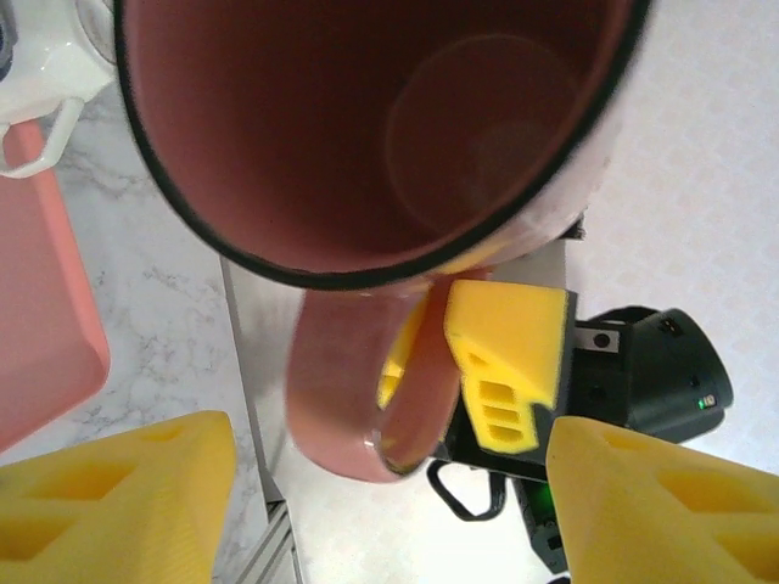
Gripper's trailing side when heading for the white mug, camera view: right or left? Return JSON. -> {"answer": "right"}
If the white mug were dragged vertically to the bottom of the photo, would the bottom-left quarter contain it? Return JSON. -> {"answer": "yes"}
